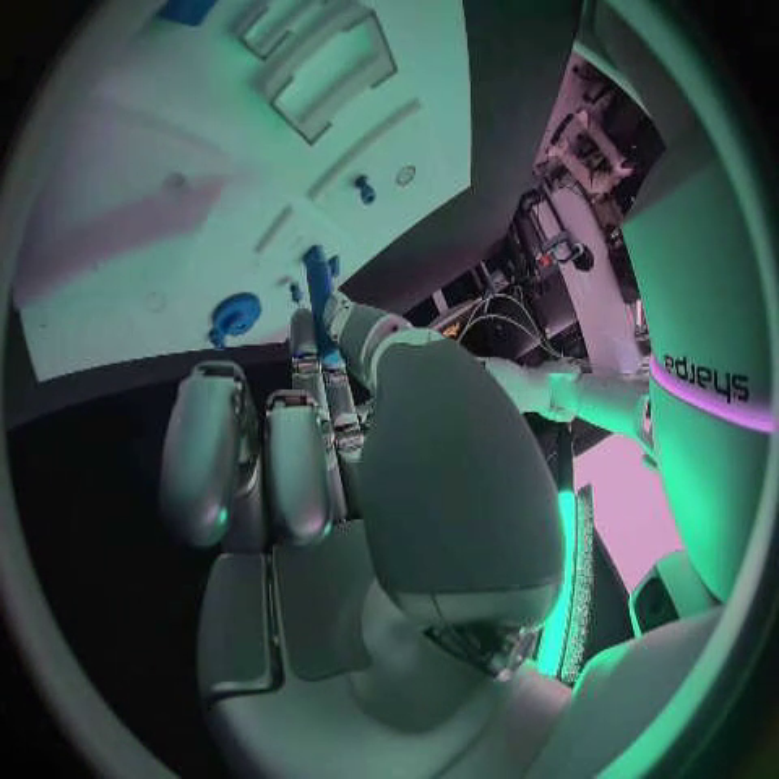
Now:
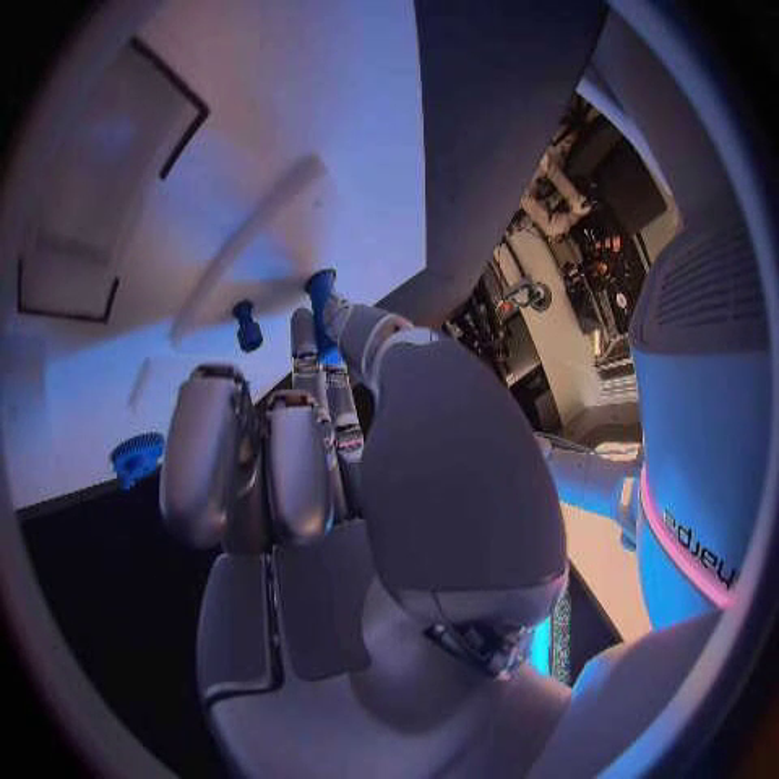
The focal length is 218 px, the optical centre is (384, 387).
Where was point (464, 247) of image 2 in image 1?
[500, 176]
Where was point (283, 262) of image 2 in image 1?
[389, 155]
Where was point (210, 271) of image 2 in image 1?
[351, 149]
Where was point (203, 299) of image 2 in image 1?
[341, 167]
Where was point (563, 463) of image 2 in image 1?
[590, 384]
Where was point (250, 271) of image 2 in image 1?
[372, 156]
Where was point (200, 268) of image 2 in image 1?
[347, 145]
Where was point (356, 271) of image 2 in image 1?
[424, 176]
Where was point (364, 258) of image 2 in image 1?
[430, 167]
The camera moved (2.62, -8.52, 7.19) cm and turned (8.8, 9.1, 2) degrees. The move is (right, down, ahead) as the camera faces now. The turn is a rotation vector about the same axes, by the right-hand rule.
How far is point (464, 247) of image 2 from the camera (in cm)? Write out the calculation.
Same point in image 1: (500, 176)
Lens distortion: too large to triangulate
Estimated depth ≈ 23.6 cm
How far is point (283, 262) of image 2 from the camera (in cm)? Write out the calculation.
Same point in image 1: (389, 155)
Lens distortion: too large to triangulate
Estimated depth ≈ 9.9 cm
